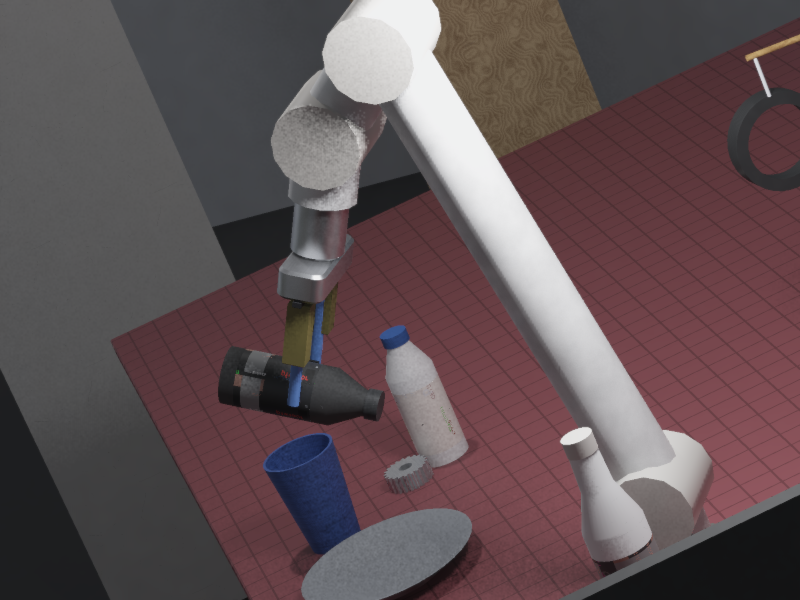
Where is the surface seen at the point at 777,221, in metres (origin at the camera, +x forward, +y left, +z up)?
(4.305, -0.438, 0.091)

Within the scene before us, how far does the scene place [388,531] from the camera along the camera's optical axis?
3.894 m

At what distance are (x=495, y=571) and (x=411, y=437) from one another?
13.40 inches

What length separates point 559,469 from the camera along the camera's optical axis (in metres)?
3.906

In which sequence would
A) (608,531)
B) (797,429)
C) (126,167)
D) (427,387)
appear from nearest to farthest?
(608,531)
(797,429)
(427,387)
(126,167)

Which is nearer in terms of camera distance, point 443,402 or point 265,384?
point 265,384

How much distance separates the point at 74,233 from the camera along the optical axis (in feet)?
19.051

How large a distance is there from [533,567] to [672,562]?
67.6 centimetres

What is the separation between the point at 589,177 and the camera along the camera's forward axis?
469.4 cm

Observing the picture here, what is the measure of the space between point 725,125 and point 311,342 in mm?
1294

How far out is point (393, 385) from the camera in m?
4.013

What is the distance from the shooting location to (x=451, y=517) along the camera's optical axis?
385.4cm

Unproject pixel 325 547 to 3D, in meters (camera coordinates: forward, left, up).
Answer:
(3.939, 0.079, -0.263)

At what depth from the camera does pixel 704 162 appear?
458.0 cm

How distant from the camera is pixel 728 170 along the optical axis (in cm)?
452.1

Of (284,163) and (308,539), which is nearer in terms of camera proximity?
(284,163)

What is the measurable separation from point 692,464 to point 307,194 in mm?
442

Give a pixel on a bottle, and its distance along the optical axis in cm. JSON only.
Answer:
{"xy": [422, 400], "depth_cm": 401.0}
